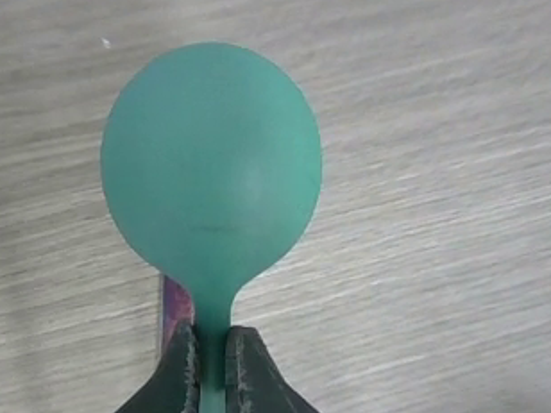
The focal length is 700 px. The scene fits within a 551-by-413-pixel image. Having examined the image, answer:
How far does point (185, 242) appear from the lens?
129mm

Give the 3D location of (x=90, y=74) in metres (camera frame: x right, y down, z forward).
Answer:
(-0.073, -0.052, 0.276)

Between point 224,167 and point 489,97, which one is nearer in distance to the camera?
point 224,167

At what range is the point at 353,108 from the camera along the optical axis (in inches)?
11.61

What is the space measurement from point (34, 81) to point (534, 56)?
20.8 centimetres

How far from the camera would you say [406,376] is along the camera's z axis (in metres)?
0.300

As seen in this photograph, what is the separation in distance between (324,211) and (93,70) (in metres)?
0.108

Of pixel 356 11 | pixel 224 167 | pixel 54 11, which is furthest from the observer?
pixel 356 11

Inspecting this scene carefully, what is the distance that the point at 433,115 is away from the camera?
0.301 metres

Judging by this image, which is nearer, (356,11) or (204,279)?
(204,279)

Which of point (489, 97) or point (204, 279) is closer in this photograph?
point (204, 279)

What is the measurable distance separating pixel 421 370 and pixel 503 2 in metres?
0.160

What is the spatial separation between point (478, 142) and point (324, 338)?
10.6cm

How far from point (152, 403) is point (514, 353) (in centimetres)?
24.6

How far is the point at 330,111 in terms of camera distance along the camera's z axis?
0.293 metres

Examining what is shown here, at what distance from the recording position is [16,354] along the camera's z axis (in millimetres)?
271

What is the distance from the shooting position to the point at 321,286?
0.293m

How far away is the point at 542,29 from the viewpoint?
0.310 metres

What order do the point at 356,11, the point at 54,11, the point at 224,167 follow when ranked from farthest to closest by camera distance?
the point at 356,11
the point at 54,11
the point at 224,167

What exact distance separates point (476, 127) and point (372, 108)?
0.046m

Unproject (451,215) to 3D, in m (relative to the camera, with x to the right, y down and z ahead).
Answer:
(0.074, 0.004, 0.303)

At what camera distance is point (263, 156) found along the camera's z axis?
0.129 metres

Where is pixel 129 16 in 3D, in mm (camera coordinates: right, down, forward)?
(-58, -74, 278)
